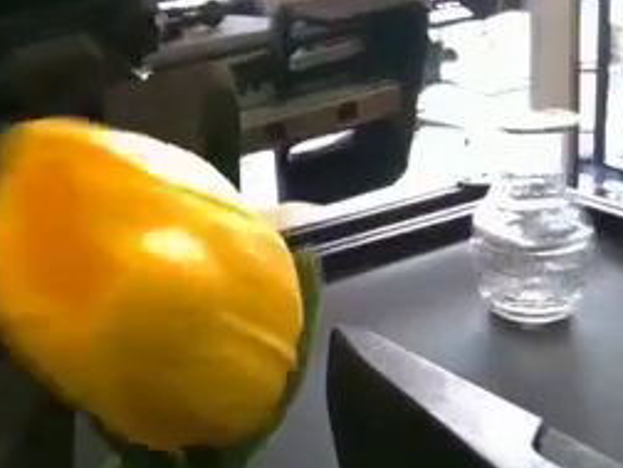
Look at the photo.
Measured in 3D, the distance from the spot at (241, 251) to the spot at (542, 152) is 510mm.
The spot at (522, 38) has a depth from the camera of 2622mm.
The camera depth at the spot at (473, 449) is 75mm.
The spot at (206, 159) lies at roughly 168mm from the camera.
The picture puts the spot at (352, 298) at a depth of 636mm.
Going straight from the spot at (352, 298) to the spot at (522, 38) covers 2171mm.
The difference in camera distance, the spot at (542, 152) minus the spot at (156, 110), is 401mm.
